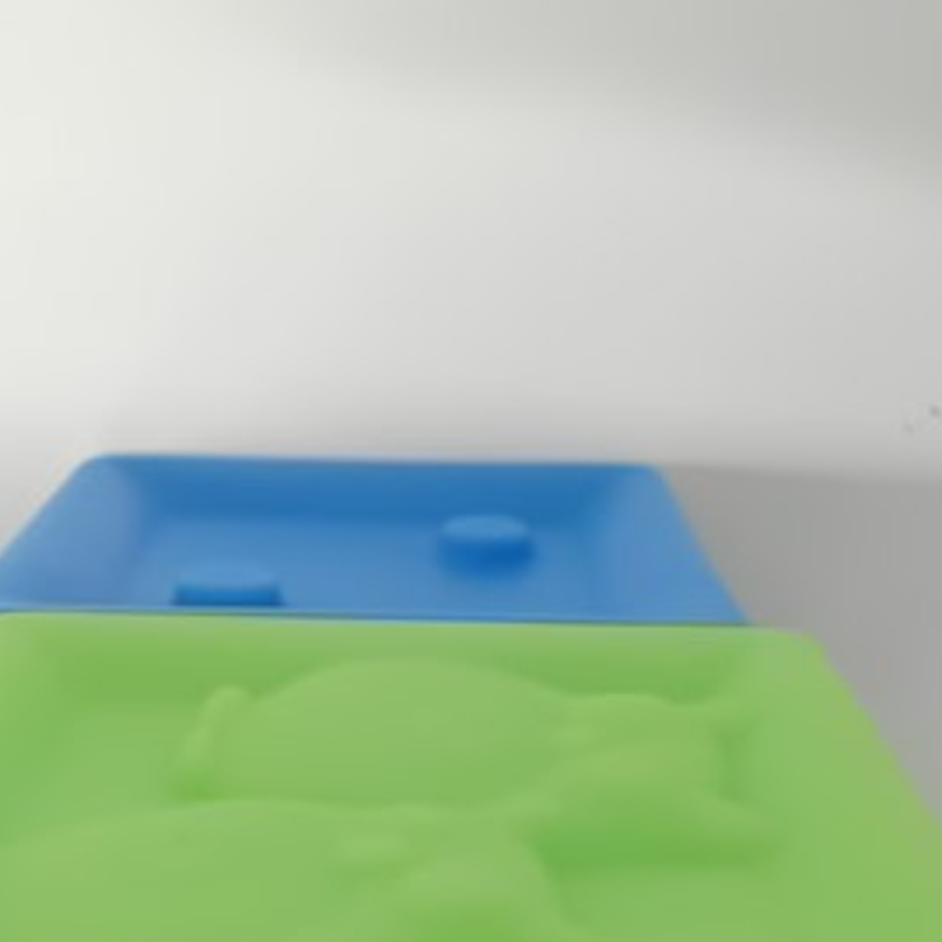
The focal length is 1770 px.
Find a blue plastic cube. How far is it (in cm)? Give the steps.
Position in the image: (400, 541)
Edge pixels: (1, 555), (687, 528)
Size in pixels = sqrt((687 - 1)^2 + (555 - 528)^2) = 687 px
Physical size: about 5.6 cm
Depth = focal length * physical size / size in pixels = 1770 * 5.6 / 687 = 14.4 cm
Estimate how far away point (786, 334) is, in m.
0.163
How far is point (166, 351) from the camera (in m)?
0.164
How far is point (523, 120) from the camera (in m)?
0.158
